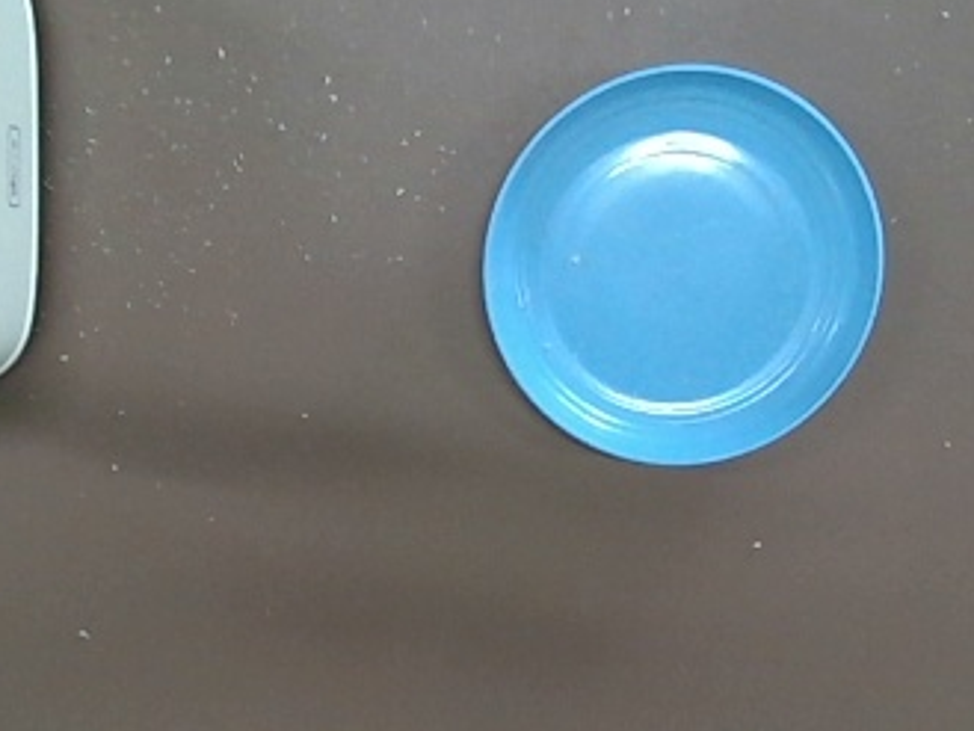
Question: Give me the width of the blue plate at (685, 250), please.
Answer: ~0.195 meters

Question: Find the depth of the blue plate at (685, 250).
Answer: ~0.582 meters

